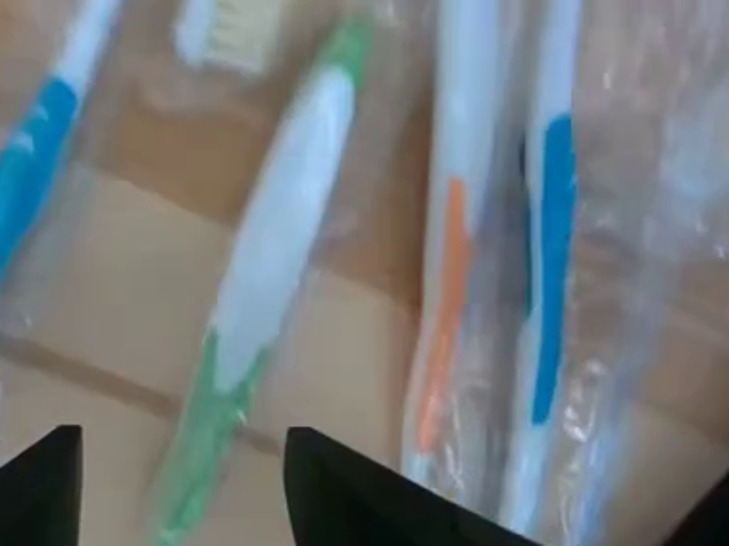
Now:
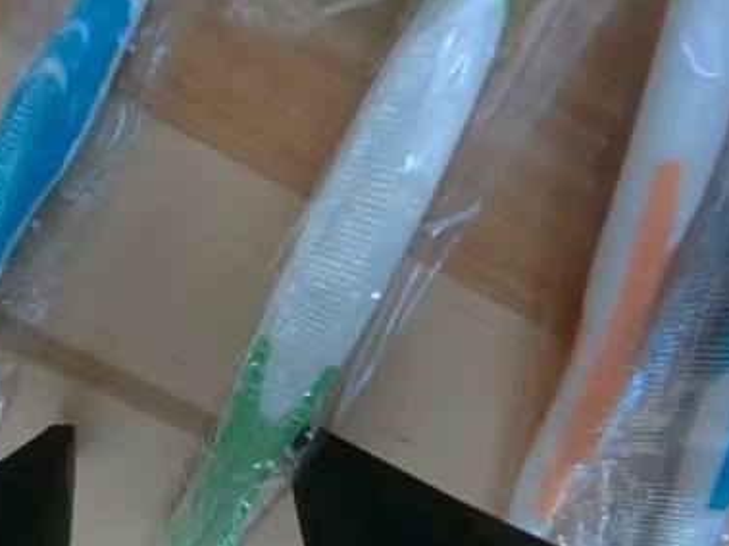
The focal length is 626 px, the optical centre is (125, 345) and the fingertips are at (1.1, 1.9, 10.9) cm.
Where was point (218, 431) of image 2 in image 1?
[183, 407]
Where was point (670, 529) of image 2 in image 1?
[510, 443]
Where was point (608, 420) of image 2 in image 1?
[452, 366]
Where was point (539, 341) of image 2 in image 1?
[399, 313]
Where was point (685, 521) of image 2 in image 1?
[520, 436]
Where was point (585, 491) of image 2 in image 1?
[446, 420]
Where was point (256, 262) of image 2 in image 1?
[192, 271]
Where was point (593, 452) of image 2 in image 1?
[446, 391]
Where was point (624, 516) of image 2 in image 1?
[472, 436]
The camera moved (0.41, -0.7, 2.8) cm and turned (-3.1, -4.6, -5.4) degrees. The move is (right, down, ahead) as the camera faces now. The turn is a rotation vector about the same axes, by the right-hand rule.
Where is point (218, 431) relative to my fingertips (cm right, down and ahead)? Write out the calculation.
Match in image 1: (183, 407)
Lens distortion: small
Without the rotation = (183, 407) rotated by (3.1, 4.6, 5.4) degrees = (229, 381)
Disparity in y = 381 - 431 = -50 px
Pixels from centre = 381 - 345 = 36 px
Depth = (focal length × move down - pixels from centre × move ahead) / disparity = (626 × (-0.7) - 36 × 2.8) / (-50) = (-438.2 - 100.8) / (-50) = -539 / (-50) = 10.8 cm
Right of the camera = (x - centre x) × depth / focal length = (218 - 125) × 10.8 / 626 = 1.6 cm
Down from the camera = (y - centre y) × depth / focal length = (431 - 345) × 10.8 / 626 = 1.5 cm
Offset = (right, down, depth) - fingertips = (1.6, 1.5, 10.8) - (1.1, 1.9, 10.9) = (0.5, -0.4, -0.1) cm
Is that point where the fingertips would close? yes
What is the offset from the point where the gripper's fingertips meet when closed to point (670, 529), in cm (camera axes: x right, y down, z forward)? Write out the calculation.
Match in image 1: (510, 443)
Lens distortion: small
Without the rotation = (510, 443) rotated by (3.1, 4.6, 5.4) degrees = (569, 453)
Disparity in x = 569 - 670 = -101 px
Pixels from centre = 569 - 125 = 444 px
Depth = (focal length × move right - pixels from centre × move ahead) / disparity = (626 × 0.41 - 444 × 2.8) / (-101) = (256.66 - 1243.2) / (-101) = -986.54 / (-101) = 9.8 cm
Right of the camera = (x - centre x) × depth / focal length = (670 - 125) × 9.8 / 626 = 8.5 cm
Down from the camera = (y - centre y) × depth / focal length = (529 - 345) × 9.8 / 626 = 2.9 cm
Offset = (right, down, depth) - fingertips = (8.5, 2.9, 9.8) - (1.1, 1.9, 10.9) = (7.4, 1.0, -1.1) cm
Is that point where the fingertips would close? no
